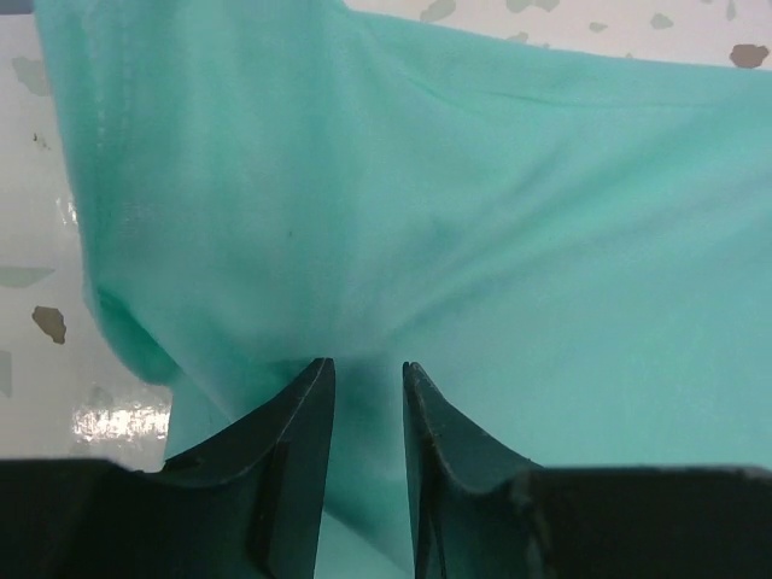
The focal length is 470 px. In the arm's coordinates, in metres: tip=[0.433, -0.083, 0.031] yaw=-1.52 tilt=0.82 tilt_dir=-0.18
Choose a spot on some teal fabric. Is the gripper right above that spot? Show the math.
Teal fabric: at (309, 177)
Where the gripper would land: (357, 360)
Gap right in the picture ≈ -0.017 m
Gap up in the picture ≈ 0.062 m
Picture right, in the arm's axes = (cos(yaw), sin(yaw)) = (cos(-1.52), sin(-1.52)) = (0.051, -0.999)
Picture up, in the arm's axes = (-sin(yaw), cos(yaw)) = (0.999, 0.051)
Move = gap right × picture right + gap up × picture up = -0.017 × (0.051, -0.999) + 0.062 × (0.999, 0.051) = (0.061, 0.020) m
Goal = tip + move = (0.433, -0.083) + (0.061, 0.020) = (0.494, -0.063) m
Distance to move = √(0.061² + 0.020²) = 0.064 m
Lined up (within 0.02 m)? 0.064 ≥ 0.02, so no
